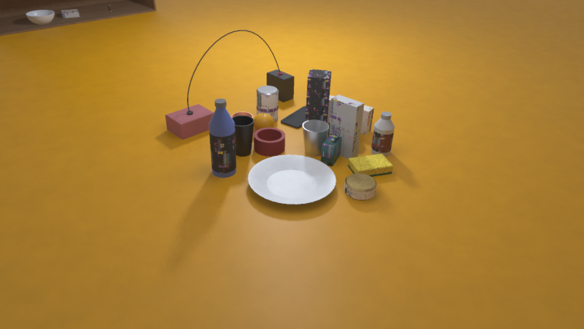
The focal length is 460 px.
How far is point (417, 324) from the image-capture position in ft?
2.93

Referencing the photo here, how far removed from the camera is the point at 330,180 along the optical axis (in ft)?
4.17

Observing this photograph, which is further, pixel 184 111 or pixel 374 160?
pixel 184 111

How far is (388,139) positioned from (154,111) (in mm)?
814

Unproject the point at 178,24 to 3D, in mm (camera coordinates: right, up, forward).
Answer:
(-620, 766, 2544)

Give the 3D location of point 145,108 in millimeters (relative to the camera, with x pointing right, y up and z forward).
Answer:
(-522, 198, 1649)

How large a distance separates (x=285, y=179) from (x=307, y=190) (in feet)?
0.25

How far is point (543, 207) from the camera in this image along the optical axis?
1228mm

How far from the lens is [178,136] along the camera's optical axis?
1477 millimetres

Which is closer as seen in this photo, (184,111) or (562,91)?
(184,111)

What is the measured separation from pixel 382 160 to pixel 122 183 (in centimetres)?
73.0

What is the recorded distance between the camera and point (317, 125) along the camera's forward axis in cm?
142.2

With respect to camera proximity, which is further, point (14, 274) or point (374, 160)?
point (374, 160)

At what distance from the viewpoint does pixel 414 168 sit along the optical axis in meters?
1.37

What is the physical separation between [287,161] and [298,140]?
0.16m

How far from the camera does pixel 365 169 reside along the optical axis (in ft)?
4.28

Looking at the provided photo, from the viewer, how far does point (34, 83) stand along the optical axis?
180.7cm
